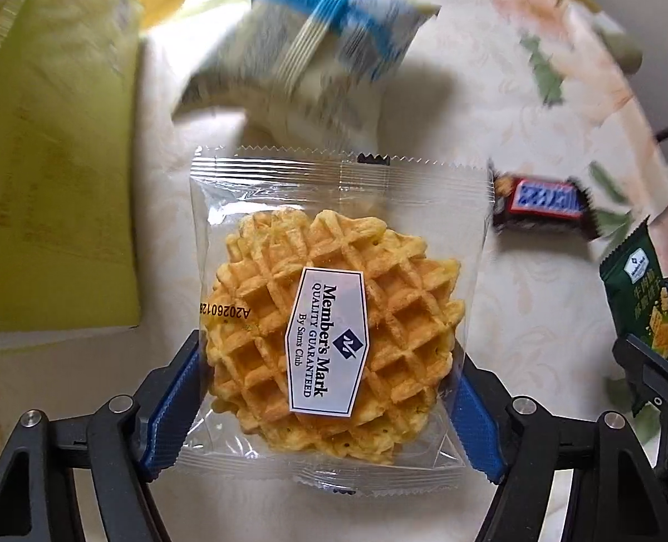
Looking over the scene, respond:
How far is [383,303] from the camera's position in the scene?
9.8 cm

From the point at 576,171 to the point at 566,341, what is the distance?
4.36 inches

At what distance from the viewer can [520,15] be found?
0.193 meters

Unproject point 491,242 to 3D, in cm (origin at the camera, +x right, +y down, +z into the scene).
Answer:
(8.7, -1.5, 17.4)

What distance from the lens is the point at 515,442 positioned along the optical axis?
69 mm

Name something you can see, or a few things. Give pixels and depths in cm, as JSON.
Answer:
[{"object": "waffle pack", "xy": [333, 319], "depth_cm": 9.7}, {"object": "worktop", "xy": [519, 297], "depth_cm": 17.1}]

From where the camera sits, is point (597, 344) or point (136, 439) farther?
point (597, 344)

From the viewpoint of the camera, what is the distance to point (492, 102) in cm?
18.3

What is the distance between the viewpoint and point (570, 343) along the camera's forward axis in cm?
16.8

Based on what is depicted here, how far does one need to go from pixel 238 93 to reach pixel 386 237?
0.088 metres

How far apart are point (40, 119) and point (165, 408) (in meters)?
0.108

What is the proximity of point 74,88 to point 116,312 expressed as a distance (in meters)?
0.105

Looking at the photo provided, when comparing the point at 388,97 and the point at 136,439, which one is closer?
the point at 136,439

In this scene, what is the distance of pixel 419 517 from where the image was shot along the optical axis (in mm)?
156

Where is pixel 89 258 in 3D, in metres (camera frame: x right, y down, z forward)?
(-0.103, -0.003, 0.118)

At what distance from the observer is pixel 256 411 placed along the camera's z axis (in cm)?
9.8

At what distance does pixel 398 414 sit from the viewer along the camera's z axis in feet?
0.318

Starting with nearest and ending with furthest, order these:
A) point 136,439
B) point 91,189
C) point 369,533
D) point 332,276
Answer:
point 136,439 < point 332,276 < point 91,189 < point 369,533
